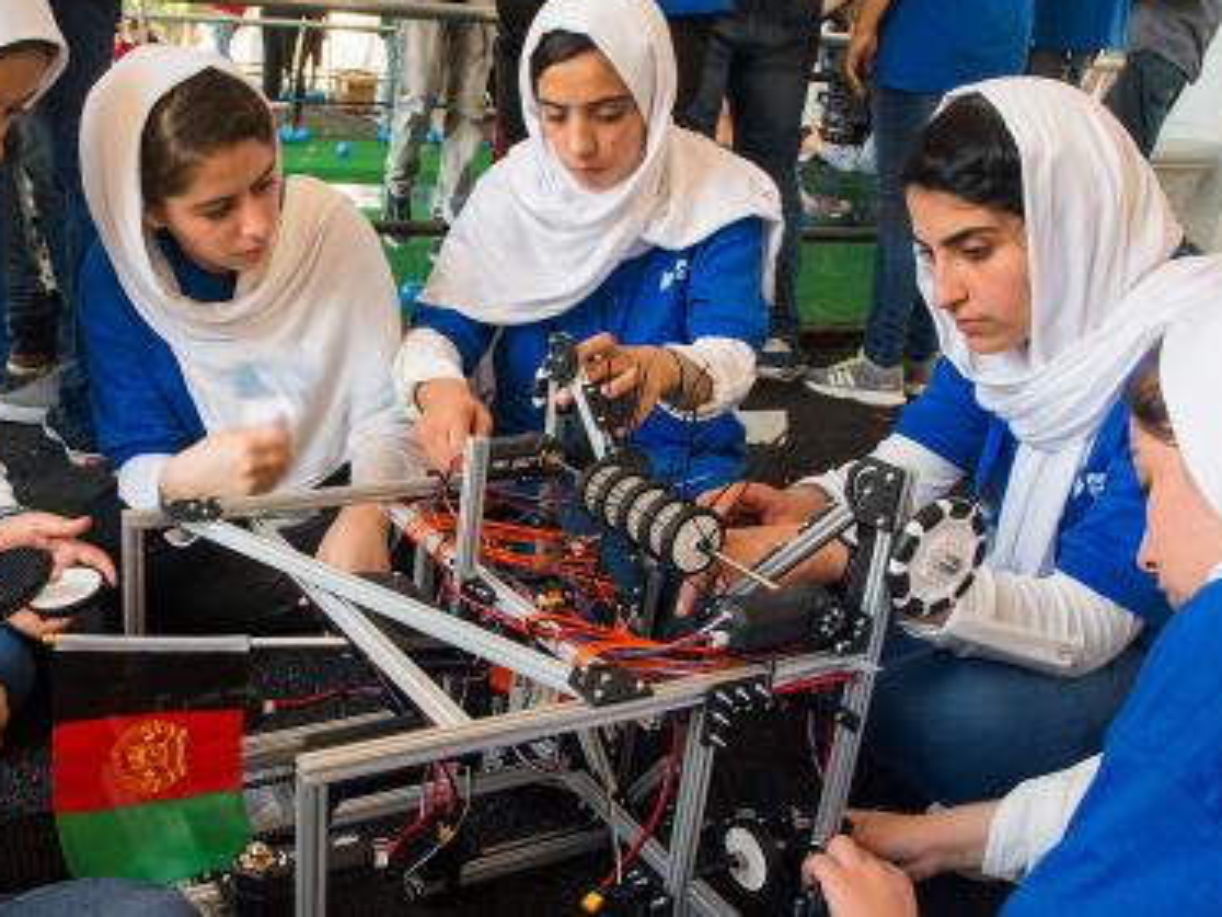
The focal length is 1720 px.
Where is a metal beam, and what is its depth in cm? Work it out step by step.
Pixel: (546, 721)
Opposite edges: (297, 767), (862, 662)
Span in pixels = sqrt((862 - 297)^2 + (767 - 662)^2) = 575 px
Physical span: about 45.3 cm
Depth = focal length * physical span / span in pixels = 1720 * 45.3 / 575 = 135.5 cm
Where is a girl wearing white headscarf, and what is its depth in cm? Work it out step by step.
Pixel: (1023, 435)
Opposite edges: (990, 790), (1056, 87)
Span in pixels = sqrt((1056 - 990)^2 + (790 - 87)^2) = 706 px
Physical span: about 74.4 cm
Depth = focal length * physical span / span in pixels = 1720 * 74.4 / 706 = 181.3 cm
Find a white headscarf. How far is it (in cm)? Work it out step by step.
Pixel: (1075, 297)
Opposite edges: (1036, 573), (1102, 106)
Span in pixels = sqrt((1102 - 1036)^2 + (573 - 106)^2) = 472 px
Physical span: about 49.7 cm
Depth = focal length * physical span / span in pixels = 1720 * 49.7 / 472 = 181.1 cm
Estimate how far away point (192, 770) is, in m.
1.559
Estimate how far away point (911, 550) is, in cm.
149.7
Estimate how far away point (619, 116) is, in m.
2.211
